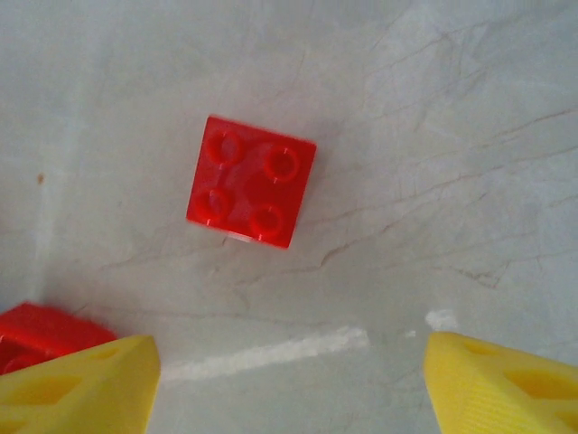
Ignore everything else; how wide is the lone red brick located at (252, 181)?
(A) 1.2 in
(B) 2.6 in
A

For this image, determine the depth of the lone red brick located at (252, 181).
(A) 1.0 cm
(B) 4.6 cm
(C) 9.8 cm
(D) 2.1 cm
C

